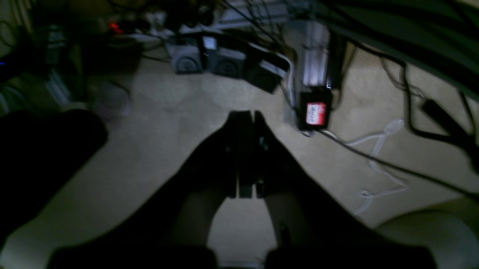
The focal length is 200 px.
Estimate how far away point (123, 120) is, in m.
0.771
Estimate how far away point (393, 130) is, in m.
0.758
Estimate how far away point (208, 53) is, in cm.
60.4
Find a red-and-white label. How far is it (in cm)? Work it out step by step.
Location: (316, 114)
Opposite edges: (316, 102), (316, 125)
Size in pixels = 125 − 102 = 23 px
Actual size ≈ 7.8 cm
Distance from the camera = focal length × actual size / size in pixels = 200 × 7.8 / 23 = 67.8 cm
